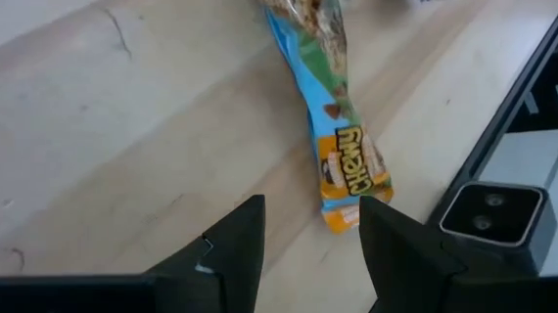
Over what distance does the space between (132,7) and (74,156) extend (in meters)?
0.06

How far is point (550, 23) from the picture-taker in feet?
1.03

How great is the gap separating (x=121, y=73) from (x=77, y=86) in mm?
15

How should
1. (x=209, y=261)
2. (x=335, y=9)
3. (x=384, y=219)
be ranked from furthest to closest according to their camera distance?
(x=335, y=9) → (x=384, y=219) → (x=209, y=261)

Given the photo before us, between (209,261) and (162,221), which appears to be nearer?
(209,261)

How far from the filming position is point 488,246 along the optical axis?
0.16 metres

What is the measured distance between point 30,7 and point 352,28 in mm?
141

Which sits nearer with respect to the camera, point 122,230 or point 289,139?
point 122,230

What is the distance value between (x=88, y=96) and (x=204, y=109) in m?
0.04

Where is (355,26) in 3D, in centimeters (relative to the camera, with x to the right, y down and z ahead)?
(4.2, -7.2, 17.3)

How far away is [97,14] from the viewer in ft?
0.36

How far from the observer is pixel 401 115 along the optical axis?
190 mm

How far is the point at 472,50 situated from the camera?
0.771 feet

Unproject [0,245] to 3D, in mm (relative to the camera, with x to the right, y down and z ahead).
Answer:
(-82, 26, 94)

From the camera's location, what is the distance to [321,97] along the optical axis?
0.14 metres

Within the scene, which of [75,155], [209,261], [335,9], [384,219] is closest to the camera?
[209,261]

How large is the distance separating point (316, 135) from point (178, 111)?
2.32 inches

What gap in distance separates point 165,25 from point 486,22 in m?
0.25

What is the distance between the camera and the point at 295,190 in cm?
14.8

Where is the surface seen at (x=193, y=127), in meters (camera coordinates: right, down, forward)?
(-0.034, -0.011, 0.125)

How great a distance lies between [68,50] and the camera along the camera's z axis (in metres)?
0.10

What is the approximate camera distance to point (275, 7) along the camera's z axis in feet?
0.44
